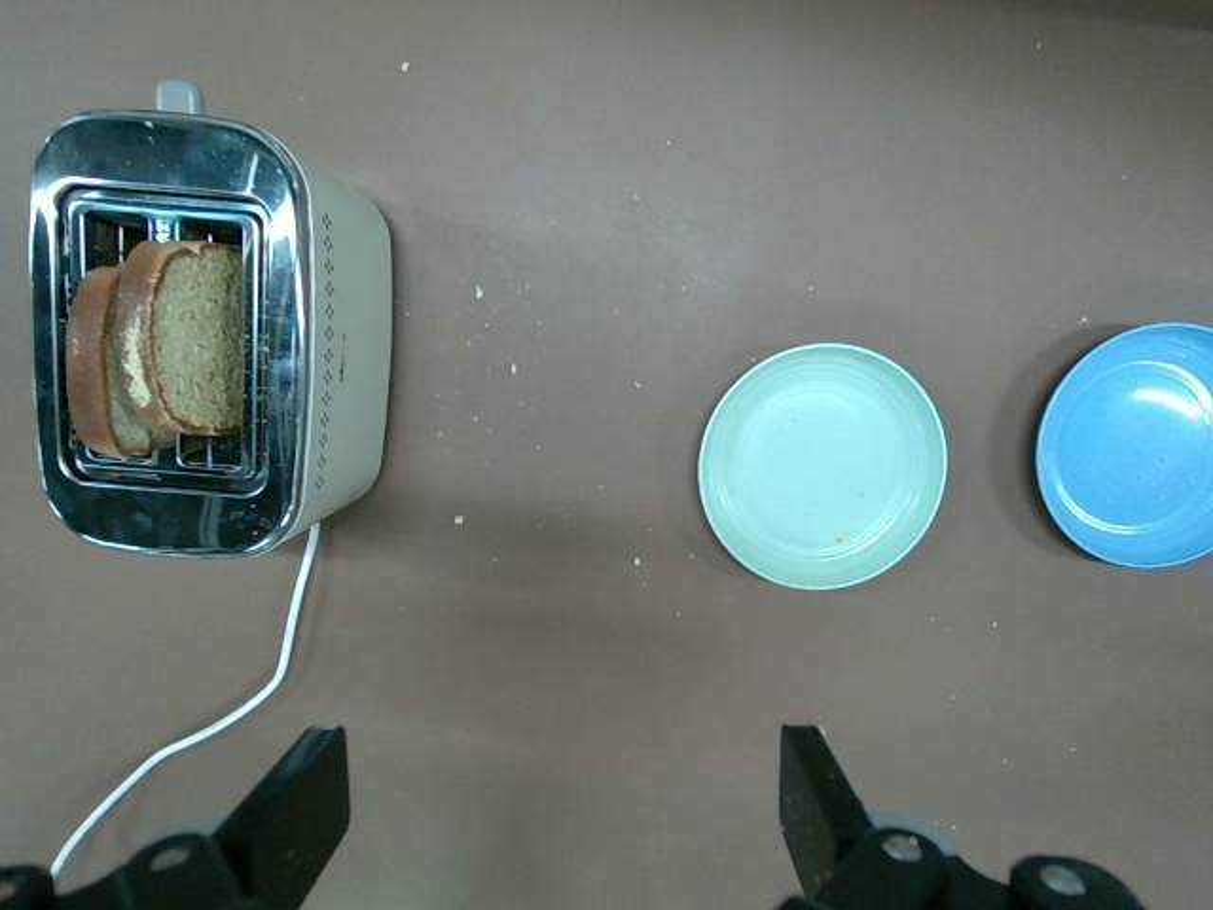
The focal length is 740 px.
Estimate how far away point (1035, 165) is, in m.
0.57
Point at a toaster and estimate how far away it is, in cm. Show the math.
Pixel: (171, 171)
Edge pixels: (210, 116), (210, 554)
Apparent span = 554 - 116 = 438 px
Actual span ≈ 24.4 cm
Distance from the camera = focal length × actual span / apparent span = 740 × 24.4 / 438 = 41.2 cm
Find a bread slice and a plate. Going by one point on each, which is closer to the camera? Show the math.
Bread slice: at (179, 289), depth ≈ 38.1 cm
Plate: at (823, 454), depth ≈ 59.7 cm
Comparison: 38.1 < 59.7
Closer to the camera: bread slice
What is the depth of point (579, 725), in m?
0.64
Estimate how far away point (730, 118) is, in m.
0.56
